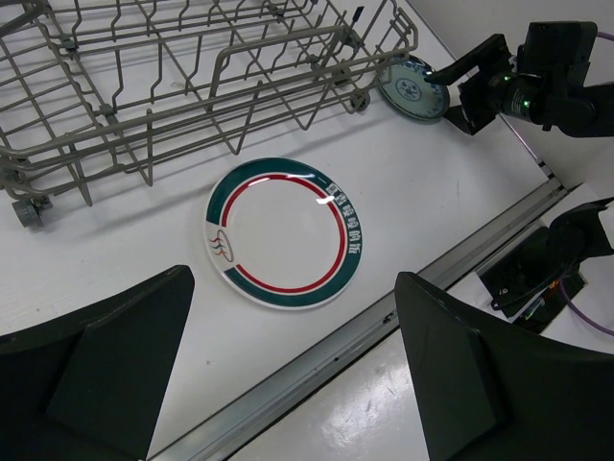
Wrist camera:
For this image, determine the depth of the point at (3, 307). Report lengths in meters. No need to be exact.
0.35 meters
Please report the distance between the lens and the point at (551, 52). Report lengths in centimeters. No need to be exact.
46 centimeters
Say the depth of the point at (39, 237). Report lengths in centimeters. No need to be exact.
38 centimeters
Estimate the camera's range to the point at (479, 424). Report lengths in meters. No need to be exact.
0.08 meters
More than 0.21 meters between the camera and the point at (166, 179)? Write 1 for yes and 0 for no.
1
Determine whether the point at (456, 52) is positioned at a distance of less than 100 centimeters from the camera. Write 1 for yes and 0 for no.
1
